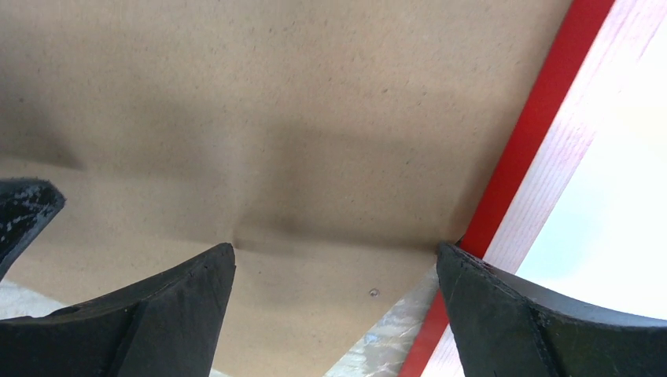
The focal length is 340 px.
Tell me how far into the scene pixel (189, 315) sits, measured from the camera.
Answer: 101 millimetres
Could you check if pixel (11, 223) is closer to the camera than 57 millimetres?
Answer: no
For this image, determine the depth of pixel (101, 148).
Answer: 142 millimetres
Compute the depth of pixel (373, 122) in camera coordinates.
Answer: 133 millimetres
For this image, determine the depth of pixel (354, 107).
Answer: 131 millimetres
